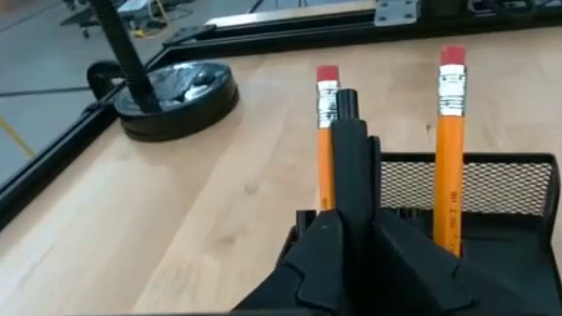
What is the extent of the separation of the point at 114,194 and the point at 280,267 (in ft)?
1.01

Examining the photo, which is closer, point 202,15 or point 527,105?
point 527,105

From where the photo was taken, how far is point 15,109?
3.00m

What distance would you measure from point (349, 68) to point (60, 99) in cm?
303.3

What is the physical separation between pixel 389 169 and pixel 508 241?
0.255ft

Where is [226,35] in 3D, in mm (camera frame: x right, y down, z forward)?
(-77, -177, 594)

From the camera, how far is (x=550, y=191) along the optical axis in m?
0.20

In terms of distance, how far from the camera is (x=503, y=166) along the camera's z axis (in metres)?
0.20

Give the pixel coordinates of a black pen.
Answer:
(347,104)

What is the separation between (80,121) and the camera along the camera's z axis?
1.443ft

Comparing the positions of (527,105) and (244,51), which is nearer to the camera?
(527,105)

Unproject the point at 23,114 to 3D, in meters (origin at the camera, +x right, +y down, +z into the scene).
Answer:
(-1.748, -0.299, 2.914)

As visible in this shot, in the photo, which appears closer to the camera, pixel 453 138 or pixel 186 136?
pixel 453 138

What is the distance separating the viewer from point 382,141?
12.62 inches

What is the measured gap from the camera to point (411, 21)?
45.5cm

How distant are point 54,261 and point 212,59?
33.2 centimetres

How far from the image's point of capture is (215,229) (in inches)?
11.23

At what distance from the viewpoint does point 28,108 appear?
9.775ft
